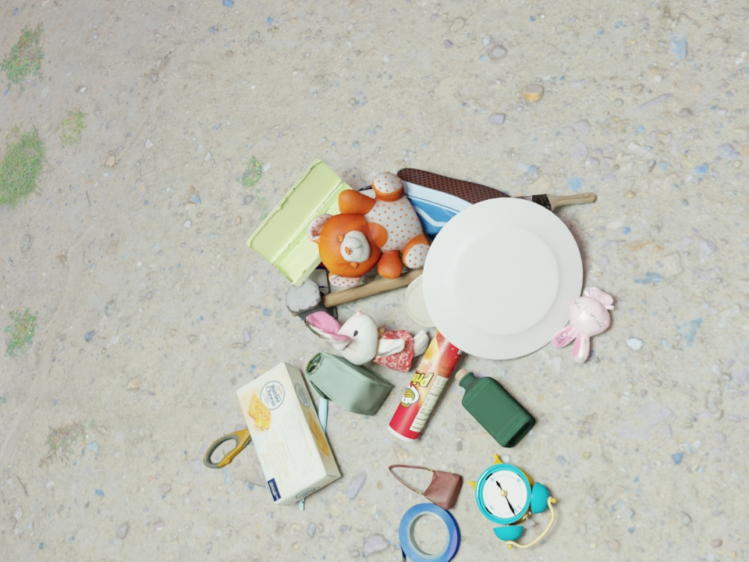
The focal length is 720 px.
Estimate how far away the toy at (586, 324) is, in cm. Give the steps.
Edge pixels: (598, 288), (559, 347)
True span across the view ≈ 10.5 cm
Span in the image = sqrt((598 - 559)^2 + (347 - 288)^2) = 71 px
Depth = focal length * true span / span in the image = 720 * 10.5 / 71 = 106.5 cm
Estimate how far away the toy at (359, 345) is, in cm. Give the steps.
Edge pixels: (305, 316), (424, 352)
True span across the view ≈ 19.4 cm
Span in the image = sqrt((424 - 305)^2 + (352 - 316)^2) = 124 px
Depth = focal length * true span / span in the image = 720 * 19.4 / 124 = 112.6 cm
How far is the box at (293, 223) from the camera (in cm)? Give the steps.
Edge pixels: (342, 181), (272, 265)
True span across the view ≈ 18.1 cm
Span in the image = sqrt((342 - 272)^2 + (265 - 181)^2) = 109 px
Depth = focal length * true span / span in the image = 720 * 18.1 / 109 = 119.6 cm
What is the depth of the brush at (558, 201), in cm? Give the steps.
Edge pixels: (520, 198), (596, 195)
True span across the view ≈ 11.8 cm
Span in the image = sqrt((596 - 520)^2 + (198 - 195)^2) = 76 px
Depth = focal length * true span / span in the image = 720 * 11.8 / 76 = 111.8 cm
